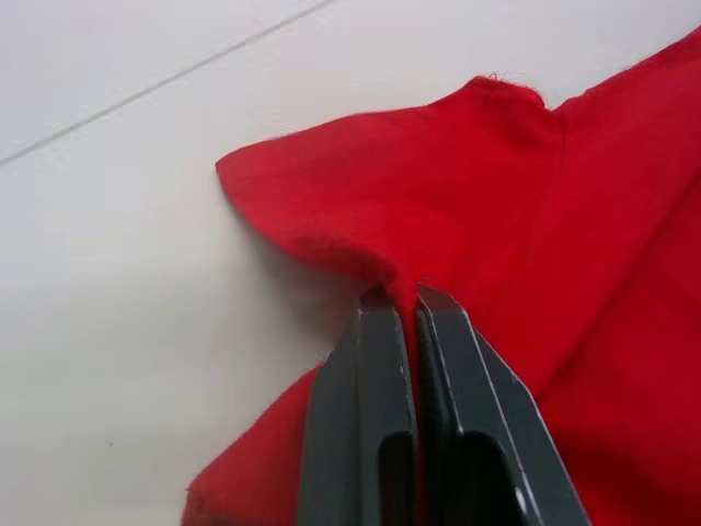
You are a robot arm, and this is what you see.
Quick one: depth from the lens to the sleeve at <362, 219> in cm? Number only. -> 11.7
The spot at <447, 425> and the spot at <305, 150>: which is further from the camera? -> spot at <305, 150>
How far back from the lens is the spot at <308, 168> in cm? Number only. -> 13.9
